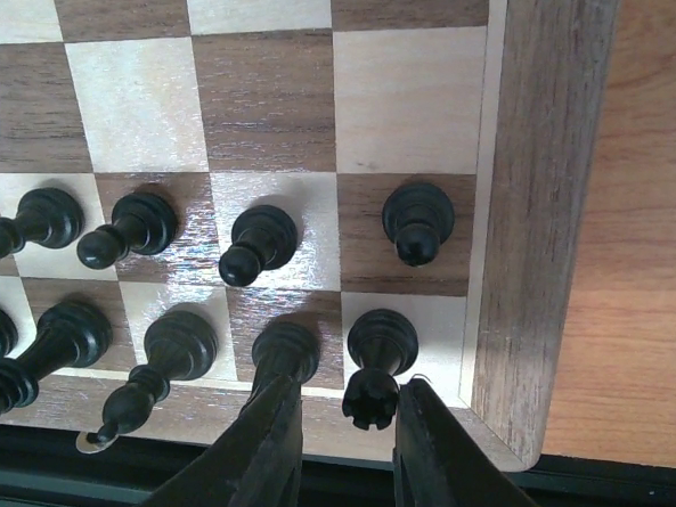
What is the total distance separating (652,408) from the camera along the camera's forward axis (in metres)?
0.138

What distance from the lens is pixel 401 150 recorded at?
9.7 cm

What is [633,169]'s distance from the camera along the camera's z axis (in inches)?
4.46

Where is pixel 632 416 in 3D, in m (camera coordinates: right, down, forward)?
(0.094, 0.052, 0.140)

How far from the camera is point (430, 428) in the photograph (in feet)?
0.228

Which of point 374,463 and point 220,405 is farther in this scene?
point 374,463

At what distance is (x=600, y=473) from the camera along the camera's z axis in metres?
0.172

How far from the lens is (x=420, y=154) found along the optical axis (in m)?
0.096

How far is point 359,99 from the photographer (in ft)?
0.309

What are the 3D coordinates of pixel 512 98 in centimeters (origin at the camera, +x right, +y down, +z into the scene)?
(3.6, -3.2, 8.9)

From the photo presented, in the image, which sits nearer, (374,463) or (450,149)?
(450,149)

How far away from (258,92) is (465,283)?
6.4 centimetres

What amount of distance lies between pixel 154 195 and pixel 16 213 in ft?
0.113

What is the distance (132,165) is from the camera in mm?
109

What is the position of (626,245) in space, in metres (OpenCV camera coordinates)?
(0.080, -0.002, 0.121)

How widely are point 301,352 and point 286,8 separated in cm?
7.9

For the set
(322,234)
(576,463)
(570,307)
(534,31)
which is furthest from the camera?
(576,463)

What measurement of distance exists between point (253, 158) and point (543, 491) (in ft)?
0.573

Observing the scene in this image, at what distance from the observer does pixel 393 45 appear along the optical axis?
0.293 ft

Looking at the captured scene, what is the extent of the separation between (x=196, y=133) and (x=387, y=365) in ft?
0.228

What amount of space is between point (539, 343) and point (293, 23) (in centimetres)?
9.3

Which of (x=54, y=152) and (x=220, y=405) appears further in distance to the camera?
(x=220, y=405)

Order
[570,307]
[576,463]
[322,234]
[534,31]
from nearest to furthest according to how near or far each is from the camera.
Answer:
1. [534,31]
2. [322,234]
3. [570,307]
4. [576,463]
